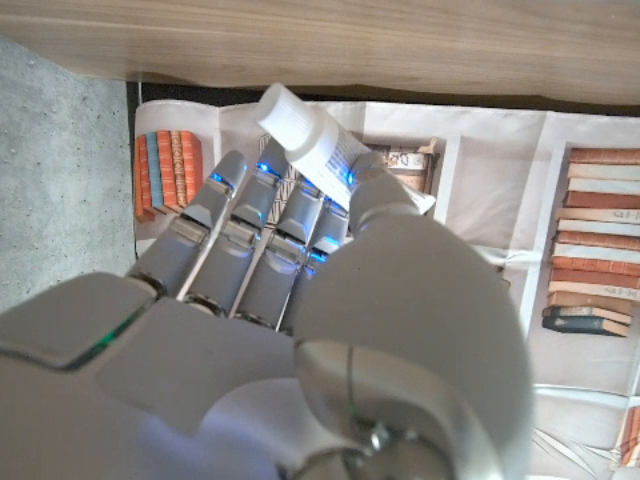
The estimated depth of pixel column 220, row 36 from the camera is 31.3 cm.
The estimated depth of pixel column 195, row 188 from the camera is 42.6 cm.
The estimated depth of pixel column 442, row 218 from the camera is 47.7 cm.
